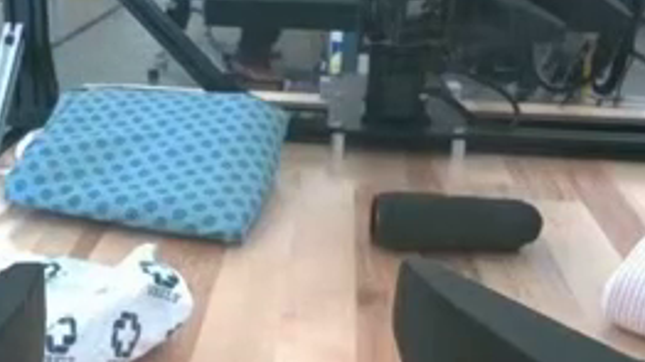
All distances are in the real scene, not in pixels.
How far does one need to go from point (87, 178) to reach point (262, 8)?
75.2cm

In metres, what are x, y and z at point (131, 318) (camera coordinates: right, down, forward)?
(-0.098, 0.071, 0.403)

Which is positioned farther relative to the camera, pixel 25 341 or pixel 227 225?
pixel 227 225

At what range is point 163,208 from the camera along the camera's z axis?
575mm

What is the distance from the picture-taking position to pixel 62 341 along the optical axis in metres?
0.360

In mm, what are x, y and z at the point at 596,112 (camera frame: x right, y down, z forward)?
(268, -71, 880)

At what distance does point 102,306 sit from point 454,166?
0.432 metres

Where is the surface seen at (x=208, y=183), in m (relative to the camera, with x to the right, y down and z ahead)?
(-0.087, 0.002, 0.597)

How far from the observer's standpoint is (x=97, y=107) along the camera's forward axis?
670 millimetres

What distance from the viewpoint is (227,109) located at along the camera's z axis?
678 mm

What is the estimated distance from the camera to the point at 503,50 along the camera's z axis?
56.1cm

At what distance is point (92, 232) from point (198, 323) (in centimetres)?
14.5

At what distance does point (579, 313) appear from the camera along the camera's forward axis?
525 millimetres

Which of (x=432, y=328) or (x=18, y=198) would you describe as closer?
(x=432, y=328)

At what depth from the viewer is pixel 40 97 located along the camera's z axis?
0.781 m

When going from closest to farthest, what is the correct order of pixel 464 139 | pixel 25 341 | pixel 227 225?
pixel 25 341 < pixel 227 225 < pixel 464 139

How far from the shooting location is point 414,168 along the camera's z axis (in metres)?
0.745

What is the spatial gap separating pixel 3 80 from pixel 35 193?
0.673 feet

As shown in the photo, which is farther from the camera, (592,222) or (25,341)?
(592,222)

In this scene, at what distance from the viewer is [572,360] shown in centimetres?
8.2

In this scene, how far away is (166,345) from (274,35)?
0.929 meters

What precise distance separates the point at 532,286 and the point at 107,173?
1.011 feet

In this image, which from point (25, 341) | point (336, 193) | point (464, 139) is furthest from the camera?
point (464, 139)
